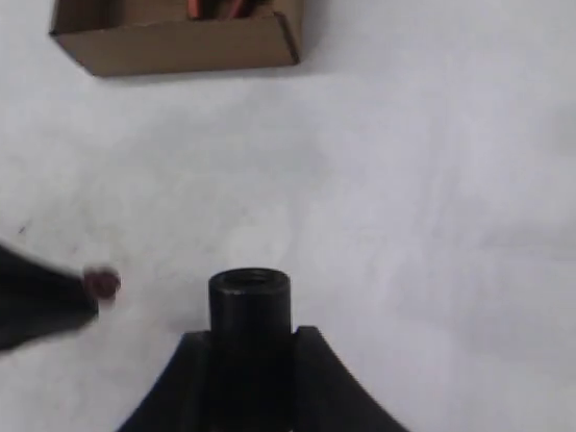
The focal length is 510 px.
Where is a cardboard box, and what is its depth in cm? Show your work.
Location: (175, 46)
Edges: (49, 30), (301, 30)
Size in pixels = 301 − 49 = 252 px
True size ≈ 15.5 cm
Distance = focal length × true size / size in pixels = 510 × 15.5 / 252 = 31.4 cm
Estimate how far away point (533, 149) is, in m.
0.26
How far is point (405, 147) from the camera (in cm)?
27.7
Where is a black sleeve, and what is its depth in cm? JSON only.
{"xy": [250, 301], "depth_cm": 10.0}
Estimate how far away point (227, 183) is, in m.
0.31
